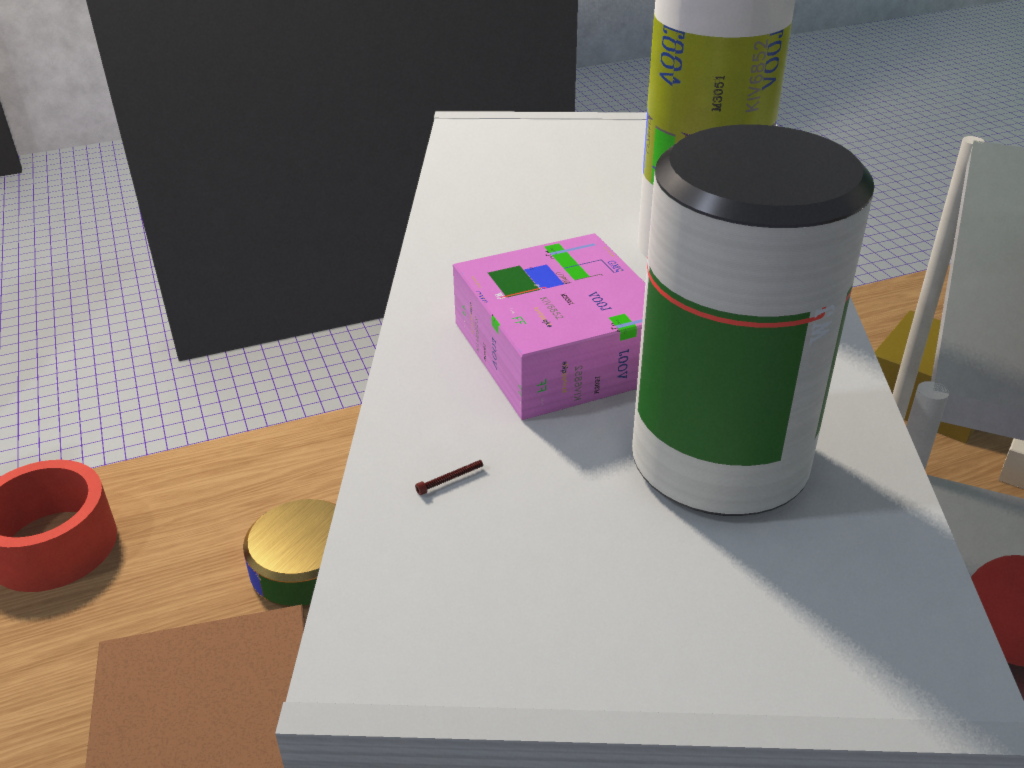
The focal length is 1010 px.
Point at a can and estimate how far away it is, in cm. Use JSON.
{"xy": [744, 312], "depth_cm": 30.3}
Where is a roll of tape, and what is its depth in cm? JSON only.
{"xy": [59, 545], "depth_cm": 74.1}
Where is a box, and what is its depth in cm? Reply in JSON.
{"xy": [553, 322], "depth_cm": 40.1}
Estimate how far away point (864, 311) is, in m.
1.05
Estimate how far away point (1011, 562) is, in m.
0.66
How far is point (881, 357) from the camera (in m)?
0.89
